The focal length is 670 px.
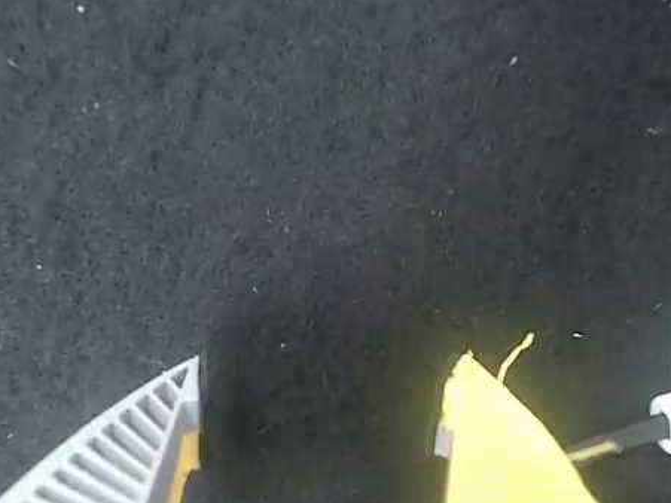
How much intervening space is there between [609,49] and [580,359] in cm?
6.2

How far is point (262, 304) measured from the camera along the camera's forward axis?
0.134m

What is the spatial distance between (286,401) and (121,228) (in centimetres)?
4.8

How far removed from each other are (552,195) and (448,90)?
0.030 m

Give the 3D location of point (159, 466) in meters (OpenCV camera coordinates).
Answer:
(-0.025, 0.030, 0.093)

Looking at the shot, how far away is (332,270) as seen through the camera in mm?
136

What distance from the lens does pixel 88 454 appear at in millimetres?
92

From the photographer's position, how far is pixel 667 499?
14.6 cm

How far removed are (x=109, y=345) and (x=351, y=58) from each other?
74 millimetres

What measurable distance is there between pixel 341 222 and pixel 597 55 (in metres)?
0.061

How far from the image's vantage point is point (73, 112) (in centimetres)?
12.9

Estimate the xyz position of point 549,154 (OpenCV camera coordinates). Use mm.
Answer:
(43, -19, 142)

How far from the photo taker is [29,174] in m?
0.128

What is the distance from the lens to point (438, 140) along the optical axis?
0.138 metres

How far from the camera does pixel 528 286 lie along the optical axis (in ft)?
0.465

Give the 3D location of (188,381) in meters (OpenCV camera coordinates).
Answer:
(-0.025, 0.022, 0.111)

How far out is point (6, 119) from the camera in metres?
0.127

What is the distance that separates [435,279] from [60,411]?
0.080 m
